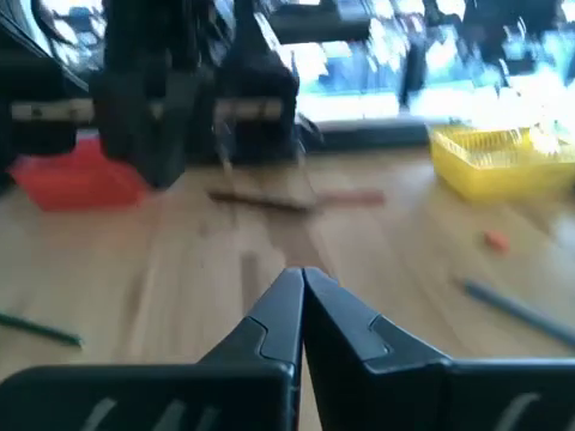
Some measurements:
Depth of the spot at (542, 287) minus depth of the spot at (318, 286)?
(1) 6 inches
(2) 15 inches
(3) 24 inches
(4) 10 inches
Answer:
(4)
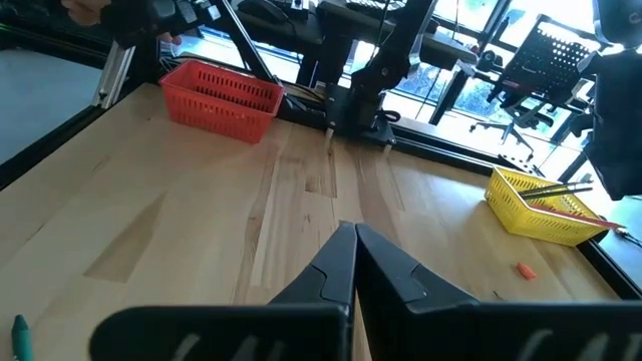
Depth of the spot at (577, 168) minus depth of the spot at (384, 283)?
(1) 297 inches
(2) 182 inches
(3) 112 inches
(4) 484 inches
Answer:
(3)
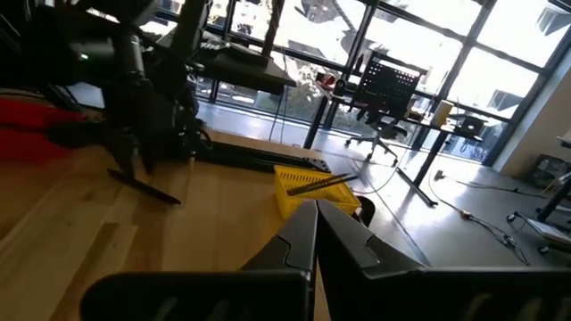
Depth of the spot at (487, 94) minus depth of the spot at (27, 266)?
(1) 302 inches
(2) 77 inches
(3) 152 inches
(4) 598 inches
Answer:
(3)
